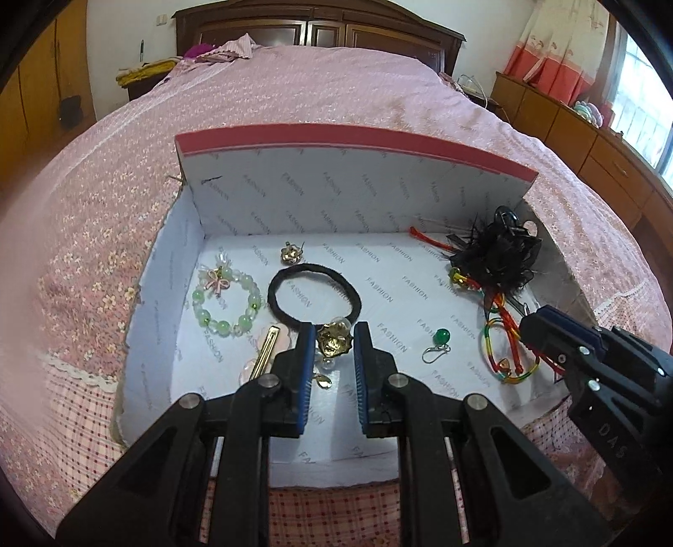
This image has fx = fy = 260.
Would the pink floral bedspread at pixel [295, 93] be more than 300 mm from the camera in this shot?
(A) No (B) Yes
B

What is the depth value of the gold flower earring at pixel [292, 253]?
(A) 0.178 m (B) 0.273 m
A

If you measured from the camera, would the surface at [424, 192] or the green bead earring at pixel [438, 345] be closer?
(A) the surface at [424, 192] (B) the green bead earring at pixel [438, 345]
B

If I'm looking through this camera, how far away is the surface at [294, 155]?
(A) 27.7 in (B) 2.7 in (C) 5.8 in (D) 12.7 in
C

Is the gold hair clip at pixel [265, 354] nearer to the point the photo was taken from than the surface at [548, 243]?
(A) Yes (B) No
A

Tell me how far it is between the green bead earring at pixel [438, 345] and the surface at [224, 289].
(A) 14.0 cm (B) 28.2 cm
A

